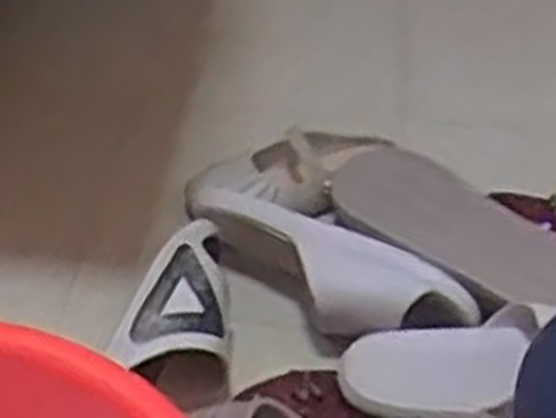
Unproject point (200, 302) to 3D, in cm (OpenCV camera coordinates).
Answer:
(-6.4, 7.6, 90.3)

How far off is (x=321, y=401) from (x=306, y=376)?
0.035m

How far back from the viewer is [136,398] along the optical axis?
525mm

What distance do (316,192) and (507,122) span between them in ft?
0.962

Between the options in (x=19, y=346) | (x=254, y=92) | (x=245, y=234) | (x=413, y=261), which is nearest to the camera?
(x=19, y=346)

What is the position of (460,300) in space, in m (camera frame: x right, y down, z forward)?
(0.146, 0.073, 0.909)

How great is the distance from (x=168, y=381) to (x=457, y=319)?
23.9cm

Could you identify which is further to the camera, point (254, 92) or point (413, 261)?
point (254, 92)

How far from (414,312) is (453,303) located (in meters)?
0.032

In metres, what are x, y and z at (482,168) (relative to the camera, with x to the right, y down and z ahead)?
(0.235, -0.048, 1.298)

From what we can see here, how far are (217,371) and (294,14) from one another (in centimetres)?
56.0

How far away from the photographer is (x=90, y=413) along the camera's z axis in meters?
0.533

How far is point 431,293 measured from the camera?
910mm

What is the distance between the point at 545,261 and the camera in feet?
3.312

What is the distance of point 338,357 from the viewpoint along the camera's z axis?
0.952 metres

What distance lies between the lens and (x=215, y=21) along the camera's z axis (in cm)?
122.0

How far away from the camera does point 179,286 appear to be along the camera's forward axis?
0.898 metres

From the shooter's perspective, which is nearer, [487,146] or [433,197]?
[433,197]

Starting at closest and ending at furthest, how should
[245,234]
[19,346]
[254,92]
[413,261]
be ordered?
1. [19,346]
2. [413,261]
3. [245,234]
4. [254,92]

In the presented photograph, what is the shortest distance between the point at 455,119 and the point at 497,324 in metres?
0.436

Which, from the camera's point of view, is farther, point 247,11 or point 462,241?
point 247,11

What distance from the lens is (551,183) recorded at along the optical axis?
1330 millimetres

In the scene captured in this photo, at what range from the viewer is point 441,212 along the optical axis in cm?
102.2
